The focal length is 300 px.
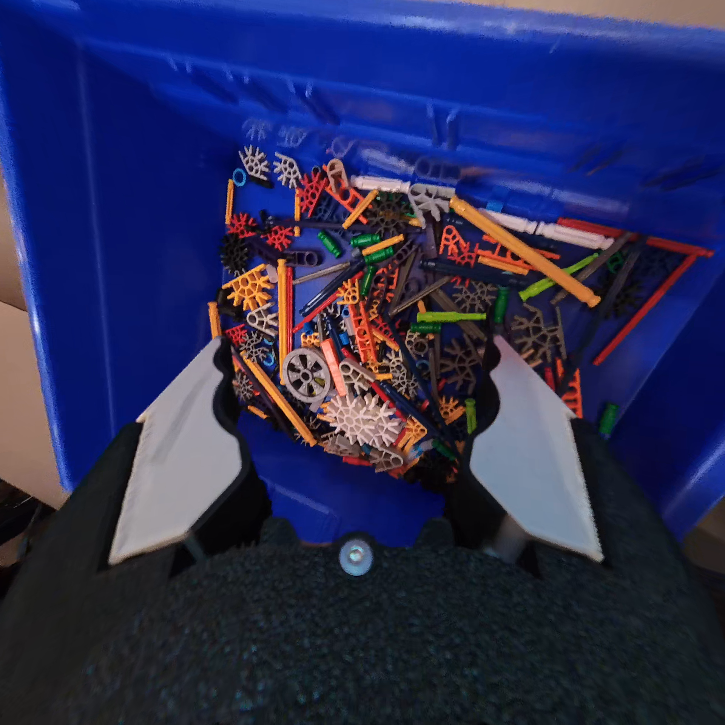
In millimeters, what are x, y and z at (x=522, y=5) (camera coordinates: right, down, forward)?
(69, -154, 132)

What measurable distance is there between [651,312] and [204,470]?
0.20 metres

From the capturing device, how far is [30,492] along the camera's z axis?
39.8 cm

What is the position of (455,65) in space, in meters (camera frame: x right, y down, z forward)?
(0.022, -0.070, 0.072)

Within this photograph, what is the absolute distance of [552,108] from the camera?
76 millimetres

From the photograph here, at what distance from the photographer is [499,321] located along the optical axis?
0.542 feet

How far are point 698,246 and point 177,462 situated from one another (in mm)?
212

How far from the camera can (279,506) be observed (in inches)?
7.20

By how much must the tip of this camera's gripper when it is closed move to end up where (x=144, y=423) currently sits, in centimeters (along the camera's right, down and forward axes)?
(-5.9, 3.2, -6.9)

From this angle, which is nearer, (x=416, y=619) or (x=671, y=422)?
(x=416, y=619)

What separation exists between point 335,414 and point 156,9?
0.605 feet

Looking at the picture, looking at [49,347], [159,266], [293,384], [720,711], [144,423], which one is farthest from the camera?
[293,384]

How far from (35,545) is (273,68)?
13.5cm

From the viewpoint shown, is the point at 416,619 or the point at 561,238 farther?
the point at 561,238

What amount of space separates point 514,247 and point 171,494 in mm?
165

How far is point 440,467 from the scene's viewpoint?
0.674 ft

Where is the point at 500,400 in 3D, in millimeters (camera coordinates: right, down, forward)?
(41, 11, 91)

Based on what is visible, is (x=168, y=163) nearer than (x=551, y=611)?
No

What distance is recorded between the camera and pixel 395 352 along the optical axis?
0.629 ft

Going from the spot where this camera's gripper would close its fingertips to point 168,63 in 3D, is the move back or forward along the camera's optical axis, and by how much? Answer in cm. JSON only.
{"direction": "back", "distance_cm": 4.3}

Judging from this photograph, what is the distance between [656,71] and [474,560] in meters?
0.10

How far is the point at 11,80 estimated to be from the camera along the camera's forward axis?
0.333 feet

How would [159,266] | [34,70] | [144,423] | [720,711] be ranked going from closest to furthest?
[720,711]
[144,423]
[34,70]
[159,266]

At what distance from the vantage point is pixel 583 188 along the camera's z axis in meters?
0.11

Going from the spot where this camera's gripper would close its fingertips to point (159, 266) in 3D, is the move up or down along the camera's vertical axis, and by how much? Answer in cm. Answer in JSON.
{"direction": "up", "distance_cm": 3.8}

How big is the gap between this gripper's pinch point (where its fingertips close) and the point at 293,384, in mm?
86

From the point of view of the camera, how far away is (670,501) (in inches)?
5.07
